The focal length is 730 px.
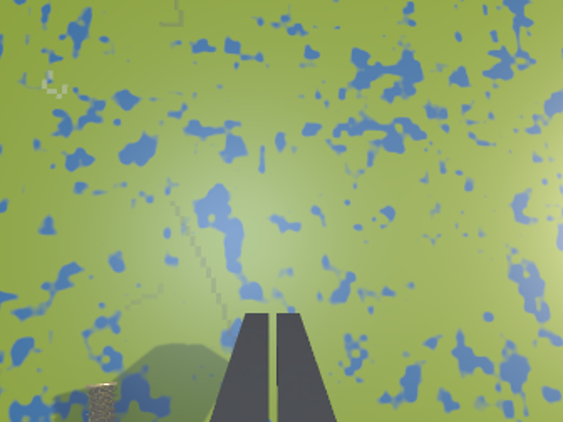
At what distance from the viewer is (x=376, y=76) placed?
0.106 meters

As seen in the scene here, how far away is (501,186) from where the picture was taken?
0.344 ft

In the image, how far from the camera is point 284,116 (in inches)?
4.04

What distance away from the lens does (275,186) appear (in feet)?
0.328

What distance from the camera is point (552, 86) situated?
110 millimetres

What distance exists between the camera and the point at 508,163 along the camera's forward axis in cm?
10.6

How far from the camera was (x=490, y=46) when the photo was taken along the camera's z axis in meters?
0.110

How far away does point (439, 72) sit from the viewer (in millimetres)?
108
